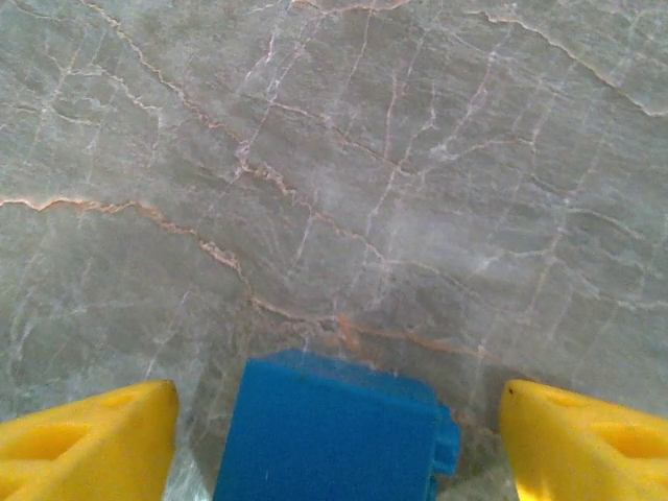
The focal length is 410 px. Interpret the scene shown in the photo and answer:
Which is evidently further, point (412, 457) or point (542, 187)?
point (542, 187)

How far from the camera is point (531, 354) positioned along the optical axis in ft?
0.331

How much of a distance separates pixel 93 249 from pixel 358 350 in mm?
87

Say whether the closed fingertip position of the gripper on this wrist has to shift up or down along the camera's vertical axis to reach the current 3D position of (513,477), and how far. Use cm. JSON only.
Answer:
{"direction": "down", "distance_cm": 2.0}

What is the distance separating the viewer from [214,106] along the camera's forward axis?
0.127 metres

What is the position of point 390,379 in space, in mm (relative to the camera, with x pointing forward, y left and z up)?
(97, -13, -32)

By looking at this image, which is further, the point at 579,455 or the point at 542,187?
the point at 542,187

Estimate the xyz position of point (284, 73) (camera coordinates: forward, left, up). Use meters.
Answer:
(0.125, 0.017, 0.053)

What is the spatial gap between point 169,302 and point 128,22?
9.8 cm

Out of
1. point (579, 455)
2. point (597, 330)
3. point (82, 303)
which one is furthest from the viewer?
point (82, 303)

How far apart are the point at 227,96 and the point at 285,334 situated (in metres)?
0.076

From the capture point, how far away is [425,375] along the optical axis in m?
0.104

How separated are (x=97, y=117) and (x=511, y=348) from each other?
0.473 ft

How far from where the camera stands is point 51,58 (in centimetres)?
14.1

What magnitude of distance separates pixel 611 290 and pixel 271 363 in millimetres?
84

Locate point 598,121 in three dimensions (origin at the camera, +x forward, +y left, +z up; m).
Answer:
(0.108, -0.069, 0.034)

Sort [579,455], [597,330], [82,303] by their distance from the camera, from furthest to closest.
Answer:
[82,303] → [597,330] → [579,455]

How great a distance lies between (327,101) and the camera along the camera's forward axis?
12.1cm

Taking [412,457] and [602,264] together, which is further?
[602,264]

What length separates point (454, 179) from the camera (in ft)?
0.366

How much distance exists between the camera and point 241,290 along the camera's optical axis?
0.380 ft

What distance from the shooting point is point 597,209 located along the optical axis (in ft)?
0.342

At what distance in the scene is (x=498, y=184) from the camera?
0.109 metres

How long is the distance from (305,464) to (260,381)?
17mm

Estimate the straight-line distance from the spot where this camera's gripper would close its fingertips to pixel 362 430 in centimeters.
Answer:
1.9

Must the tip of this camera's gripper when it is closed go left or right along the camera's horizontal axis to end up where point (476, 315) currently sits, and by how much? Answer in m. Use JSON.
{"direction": "right", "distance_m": 0.035}

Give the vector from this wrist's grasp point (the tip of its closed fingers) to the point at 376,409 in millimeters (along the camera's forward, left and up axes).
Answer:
(-18, -7, 5)
